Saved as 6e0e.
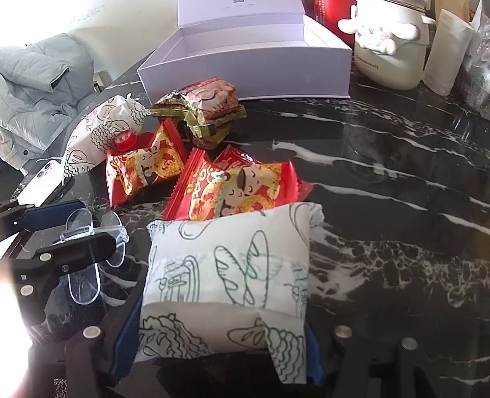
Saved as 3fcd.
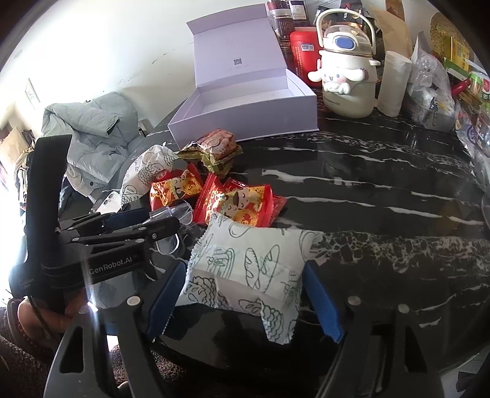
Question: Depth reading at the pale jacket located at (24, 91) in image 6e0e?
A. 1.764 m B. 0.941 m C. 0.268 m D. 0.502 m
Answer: D. 0.502 m

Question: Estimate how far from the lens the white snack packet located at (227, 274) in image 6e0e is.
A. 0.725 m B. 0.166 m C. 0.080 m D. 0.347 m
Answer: C. 0.080 m

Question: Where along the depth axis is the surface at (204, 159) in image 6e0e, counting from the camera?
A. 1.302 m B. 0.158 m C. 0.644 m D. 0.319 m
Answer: B. 0.158 m

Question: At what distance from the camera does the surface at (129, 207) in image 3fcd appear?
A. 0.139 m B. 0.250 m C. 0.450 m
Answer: B. 0.250 m

